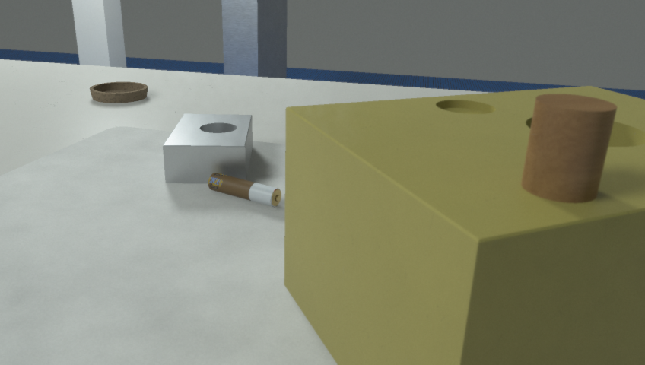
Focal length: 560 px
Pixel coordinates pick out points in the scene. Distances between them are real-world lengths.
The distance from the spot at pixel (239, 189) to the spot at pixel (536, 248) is 214 mm.
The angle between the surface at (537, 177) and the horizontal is 90°.
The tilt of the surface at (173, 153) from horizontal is 90°.
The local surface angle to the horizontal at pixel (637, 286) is 90°.
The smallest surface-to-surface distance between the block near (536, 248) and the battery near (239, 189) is 74 mm.
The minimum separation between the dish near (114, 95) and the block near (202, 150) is 145 mm.
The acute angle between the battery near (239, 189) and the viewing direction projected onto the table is 61°.
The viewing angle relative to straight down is 69°.
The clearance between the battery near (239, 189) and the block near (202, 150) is 5 mm.
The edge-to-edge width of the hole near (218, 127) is 24 mm.
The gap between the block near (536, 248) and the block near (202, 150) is 115 mm.
